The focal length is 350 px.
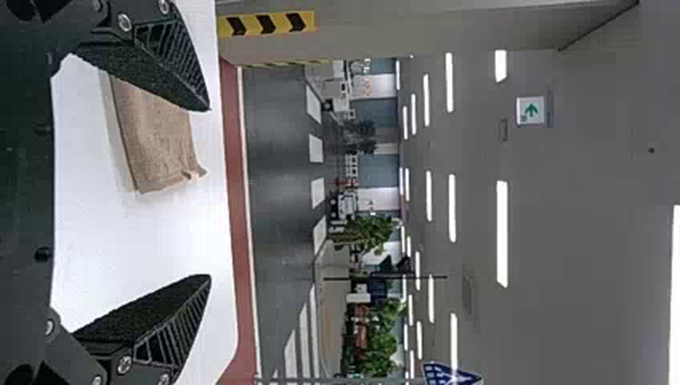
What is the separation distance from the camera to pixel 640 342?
211.5 centimetres

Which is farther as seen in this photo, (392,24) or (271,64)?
(271,64)

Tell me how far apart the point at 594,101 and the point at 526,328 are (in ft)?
8.049

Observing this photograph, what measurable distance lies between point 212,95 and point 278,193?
3.732m

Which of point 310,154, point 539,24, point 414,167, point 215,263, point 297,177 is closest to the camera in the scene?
point 215,263

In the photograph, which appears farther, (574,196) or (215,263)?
(574,196)

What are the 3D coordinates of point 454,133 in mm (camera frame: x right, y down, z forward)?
(1979, -1031, 6288)

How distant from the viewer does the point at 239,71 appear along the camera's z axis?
3.084m

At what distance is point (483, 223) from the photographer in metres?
4.939

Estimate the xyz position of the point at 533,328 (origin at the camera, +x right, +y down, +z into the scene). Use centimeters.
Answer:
(191.8, 139.8, 352.4)

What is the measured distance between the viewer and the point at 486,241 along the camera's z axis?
4.868m

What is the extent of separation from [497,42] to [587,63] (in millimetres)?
639

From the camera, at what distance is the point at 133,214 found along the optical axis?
430 mm

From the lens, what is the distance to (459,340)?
6546mm

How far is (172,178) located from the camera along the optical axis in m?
0.466

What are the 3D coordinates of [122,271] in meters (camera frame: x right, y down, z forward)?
(-0.261, 0.095, 0.405)

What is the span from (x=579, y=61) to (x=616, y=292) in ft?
5.460

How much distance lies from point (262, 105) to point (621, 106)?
3.107 metres

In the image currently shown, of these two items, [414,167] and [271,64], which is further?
[414,167]

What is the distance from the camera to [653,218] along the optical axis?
1.968 m

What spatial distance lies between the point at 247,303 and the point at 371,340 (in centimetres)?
783.2

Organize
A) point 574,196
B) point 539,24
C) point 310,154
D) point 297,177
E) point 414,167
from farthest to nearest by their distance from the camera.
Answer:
point 414,167, point 310,154, point 297,177, point 574,196, point 539,24

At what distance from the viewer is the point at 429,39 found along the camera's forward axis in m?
2.494
